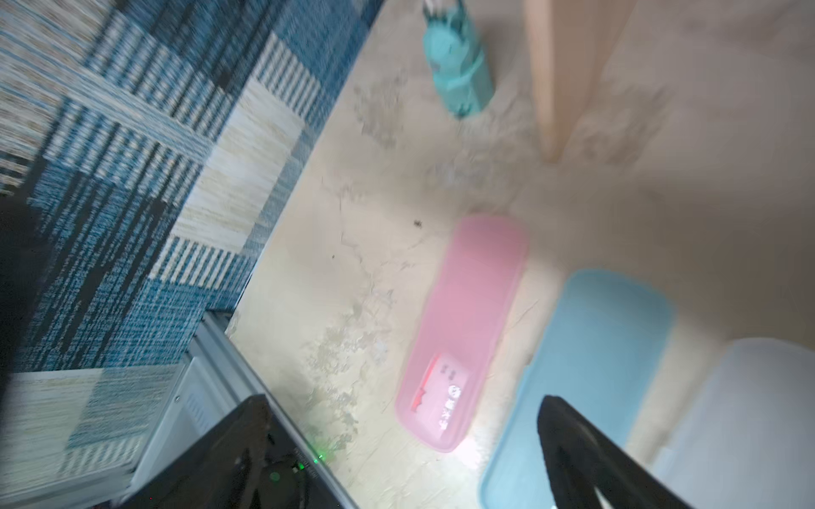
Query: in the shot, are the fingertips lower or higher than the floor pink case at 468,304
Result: Lower.
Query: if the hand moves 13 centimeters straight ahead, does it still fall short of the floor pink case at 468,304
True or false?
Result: True.
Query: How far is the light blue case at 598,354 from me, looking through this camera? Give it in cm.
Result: About 23.8 centimeters.
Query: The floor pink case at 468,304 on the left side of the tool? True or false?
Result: False.
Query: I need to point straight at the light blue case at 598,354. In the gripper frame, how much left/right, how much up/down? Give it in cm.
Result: 16.2 centimeters right / 8.9 centimeters down.
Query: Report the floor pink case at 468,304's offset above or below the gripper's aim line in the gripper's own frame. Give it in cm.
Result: 9.0 centimeters down.
